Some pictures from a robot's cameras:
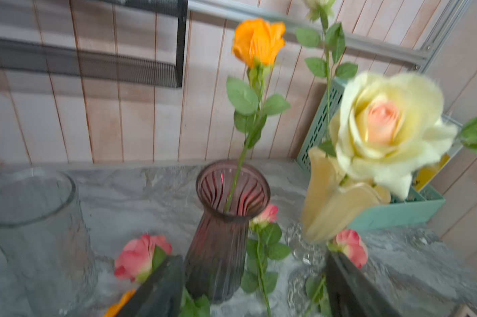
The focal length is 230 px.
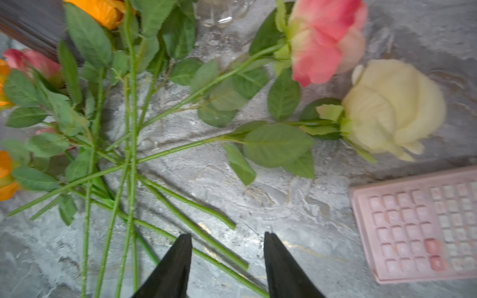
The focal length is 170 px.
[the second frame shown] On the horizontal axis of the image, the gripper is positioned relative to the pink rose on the left.
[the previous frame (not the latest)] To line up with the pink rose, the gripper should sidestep left.
